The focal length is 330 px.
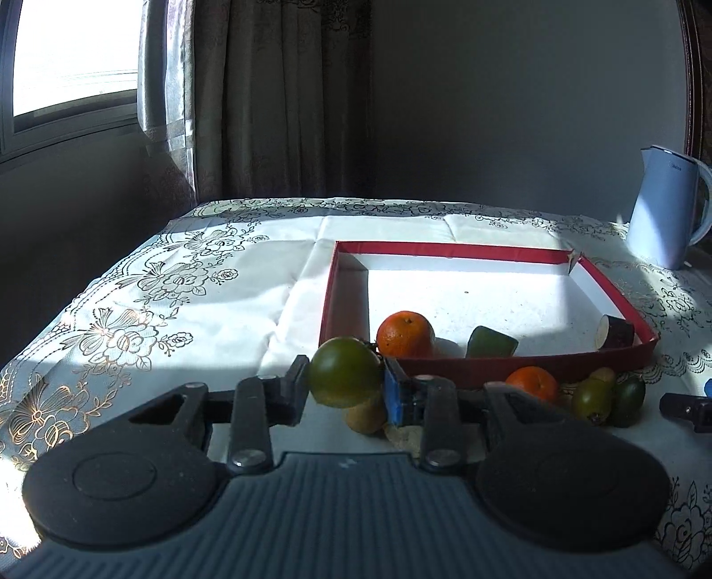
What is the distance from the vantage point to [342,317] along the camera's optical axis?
29.9 cm

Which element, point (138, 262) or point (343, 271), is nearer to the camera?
point (343, 271)

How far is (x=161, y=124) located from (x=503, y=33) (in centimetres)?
125.9

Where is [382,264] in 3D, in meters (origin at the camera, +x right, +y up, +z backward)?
(0.040, 0.020, -0.376)

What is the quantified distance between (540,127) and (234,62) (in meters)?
1.12

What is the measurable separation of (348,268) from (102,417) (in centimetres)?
29.1

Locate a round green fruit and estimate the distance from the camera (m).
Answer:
[345,372], 0.126 m

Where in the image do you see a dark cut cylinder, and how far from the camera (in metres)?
(616, 331), 0.228 metres

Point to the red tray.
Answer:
(519, 362)

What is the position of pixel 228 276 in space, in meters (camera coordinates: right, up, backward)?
(-0.138, 0.007, -0.367)

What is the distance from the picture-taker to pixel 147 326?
283 mm

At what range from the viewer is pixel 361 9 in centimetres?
100.5

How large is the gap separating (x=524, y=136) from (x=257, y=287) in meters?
1.23

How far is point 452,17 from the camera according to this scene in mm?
957

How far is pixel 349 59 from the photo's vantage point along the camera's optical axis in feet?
3.49

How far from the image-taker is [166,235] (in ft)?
1.63

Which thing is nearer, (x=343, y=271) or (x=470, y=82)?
(x=343, y=271)

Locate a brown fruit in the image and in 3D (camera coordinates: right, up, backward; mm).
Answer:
(365, 416), at (11, -79, -184)

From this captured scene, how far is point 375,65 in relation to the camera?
3.739 ft

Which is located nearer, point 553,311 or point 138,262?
point 553,311

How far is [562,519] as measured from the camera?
3.6 centimetres
